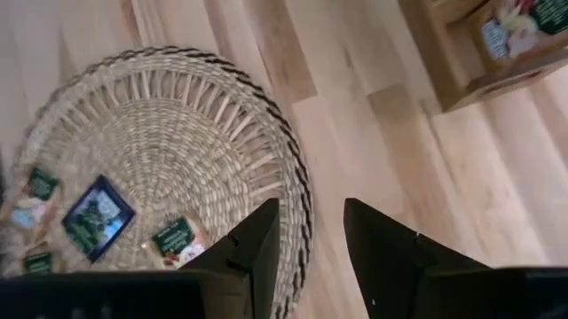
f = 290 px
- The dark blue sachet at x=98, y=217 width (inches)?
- It's about 3.0 inches across.
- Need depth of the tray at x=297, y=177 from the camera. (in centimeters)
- 28.3 centimeters from the camera.
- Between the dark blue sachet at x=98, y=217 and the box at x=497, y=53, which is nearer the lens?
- Going with the box.
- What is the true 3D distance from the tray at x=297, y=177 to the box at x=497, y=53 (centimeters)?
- roughly 20.3 centimeters
